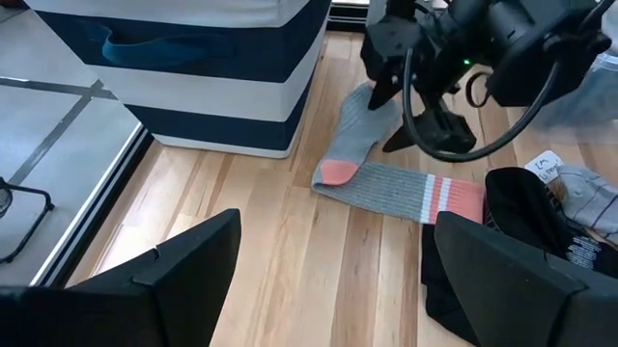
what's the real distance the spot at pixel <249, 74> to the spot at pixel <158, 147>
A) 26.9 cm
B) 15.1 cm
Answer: A) 26.9 cm
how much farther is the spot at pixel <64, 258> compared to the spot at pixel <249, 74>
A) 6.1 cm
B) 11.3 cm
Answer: A) 6.1 cm
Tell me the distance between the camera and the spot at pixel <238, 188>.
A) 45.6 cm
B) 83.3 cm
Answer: A) 45.6 cm
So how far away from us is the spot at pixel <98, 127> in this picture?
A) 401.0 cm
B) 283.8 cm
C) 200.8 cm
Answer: C) 200.8 cm
